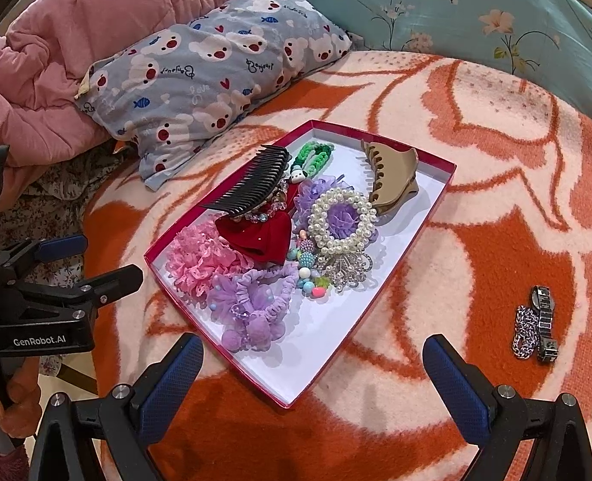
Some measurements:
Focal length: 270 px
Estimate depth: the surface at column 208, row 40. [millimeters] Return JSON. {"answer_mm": 337}
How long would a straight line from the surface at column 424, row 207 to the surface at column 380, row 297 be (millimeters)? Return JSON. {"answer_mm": 112}
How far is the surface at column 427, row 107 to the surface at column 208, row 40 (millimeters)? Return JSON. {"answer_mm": 376}
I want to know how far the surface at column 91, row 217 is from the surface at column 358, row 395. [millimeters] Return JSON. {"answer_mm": 537}
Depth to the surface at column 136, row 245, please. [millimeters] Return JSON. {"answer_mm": 313}
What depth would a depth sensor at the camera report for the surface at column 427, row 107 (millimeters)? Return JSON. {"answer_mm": 338}
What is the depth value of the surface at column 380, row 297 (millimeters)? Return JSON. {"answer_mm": 199}
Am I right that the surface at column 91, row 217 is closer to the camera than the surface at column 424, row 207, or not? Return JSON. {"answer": false}
